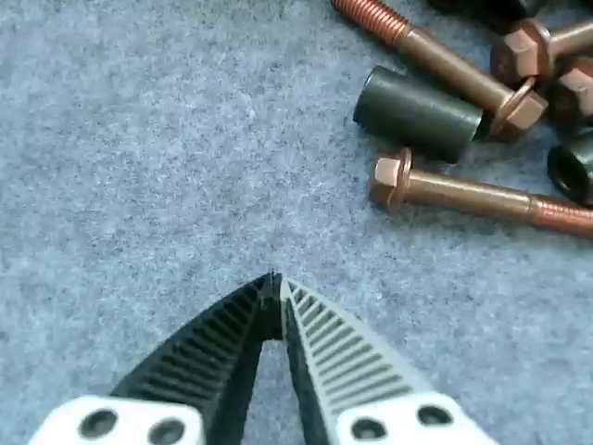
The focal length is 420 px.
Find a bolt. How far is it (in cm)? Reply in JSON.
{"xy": [463, 195], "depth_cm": 14.1}
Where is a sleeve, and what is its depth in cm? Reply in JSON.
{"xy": [417, 113], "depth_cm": 14.0}
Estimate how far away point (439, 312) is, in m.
0.146
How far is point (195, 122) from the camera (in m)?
0.159
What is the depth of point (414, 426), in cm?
7.2
